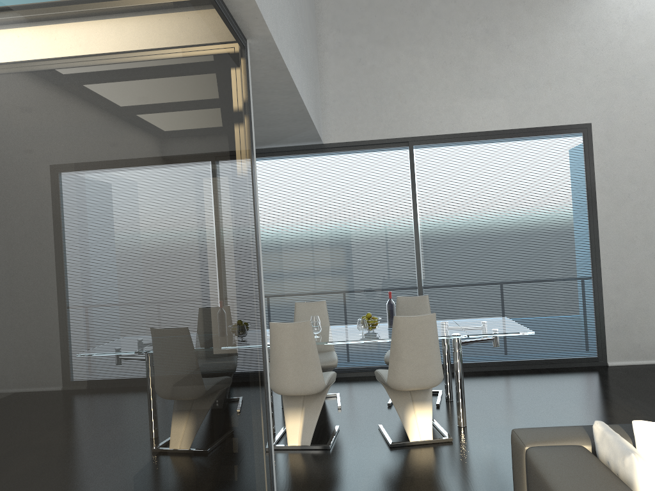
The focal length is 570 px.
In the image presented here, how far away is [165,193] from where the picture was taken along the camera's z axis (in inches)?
71.4

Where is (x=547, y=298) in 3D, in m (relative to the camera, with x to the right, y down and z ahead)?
(2.46, 0.59, 6.34)

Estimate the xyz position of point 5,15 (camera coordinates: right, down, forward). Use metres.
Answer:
(-0.59, -0.42, 1.05)

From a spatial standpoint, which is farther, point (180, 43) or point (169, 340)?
point (180, 43)

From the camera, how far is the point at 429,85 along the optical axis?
645 centimetres

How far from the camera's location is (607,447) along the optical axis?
2.01m

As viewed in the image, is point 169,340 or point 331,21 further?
point 331,21

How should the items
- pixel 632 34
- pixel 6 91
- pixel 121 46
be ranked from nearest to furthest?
pixel 6 91 < pixel 121 46 < pixel 632 34

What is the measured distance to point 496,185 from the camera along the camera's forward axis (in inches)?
252

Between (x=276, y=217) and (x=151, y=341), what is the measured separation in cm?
503

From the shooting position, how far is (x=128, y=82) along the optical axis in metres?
1.58

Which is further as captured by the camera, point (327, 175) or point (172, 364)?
point (327, 175)

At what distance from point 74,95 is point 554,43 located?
625 cm

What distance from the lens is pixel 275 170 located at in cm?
662

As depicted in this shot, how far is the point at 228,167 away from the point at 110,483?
5.26ft

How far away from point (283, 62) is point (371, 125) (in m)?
2.95

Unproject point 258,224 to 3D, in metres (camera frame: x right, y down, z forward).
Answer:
(-0.40, -0.12, 3.23)

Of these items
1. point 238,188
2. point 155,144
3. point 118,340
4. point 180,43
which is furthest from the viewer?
point 238,188

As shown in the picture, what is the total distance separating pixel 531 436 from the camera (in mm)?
2292

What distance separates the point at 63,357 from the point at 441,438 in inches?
139

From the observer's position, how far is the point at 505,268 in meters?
6.38

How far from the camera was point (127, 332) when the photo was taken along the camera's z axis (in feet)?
4.83

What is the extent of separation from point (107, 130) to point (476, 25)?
19.3ft
